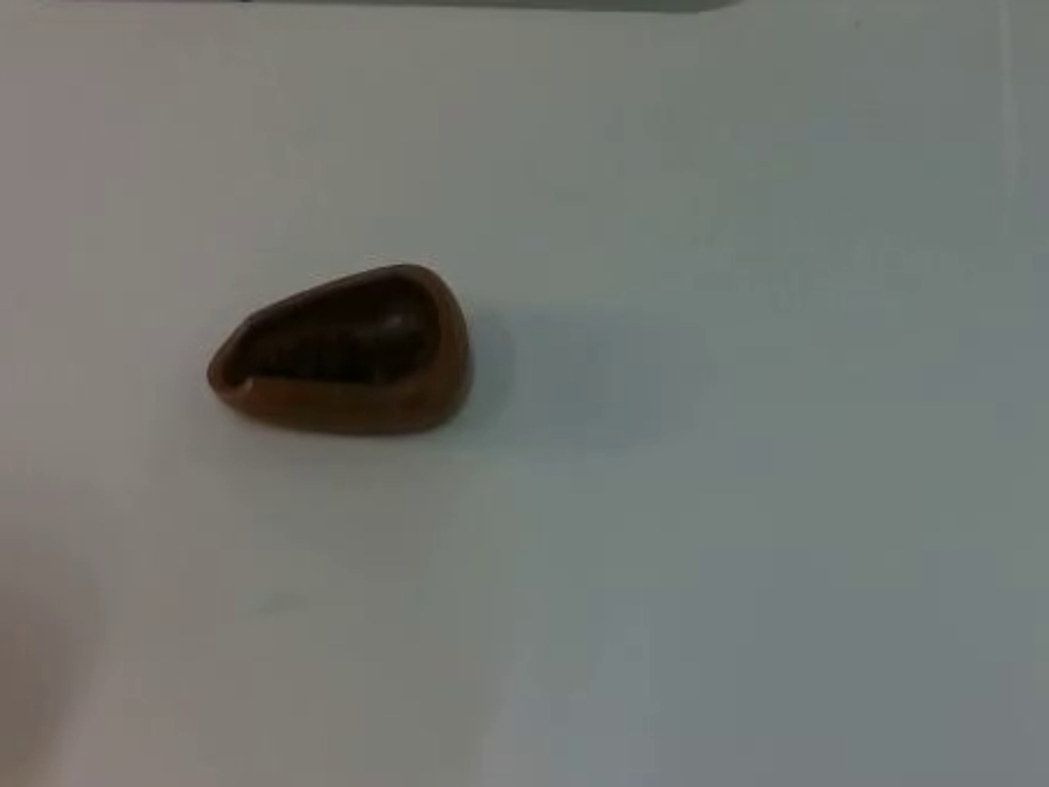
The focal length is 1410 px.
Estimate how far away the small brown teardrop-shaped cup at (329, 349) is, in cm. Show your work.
Real size ≈ 9.0 cm
Opposite edges: (219, 349), (469, 349)
Size in the image = 469 - 219 = 250 px
Distance from the camera = focal length * real size / size in the image = 1410 * 9.0 / 250 = 50.8 cm
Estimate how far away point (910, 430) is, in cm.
52.9
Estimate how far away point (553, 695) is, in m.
0.456
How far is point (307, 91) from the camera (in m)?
0.680
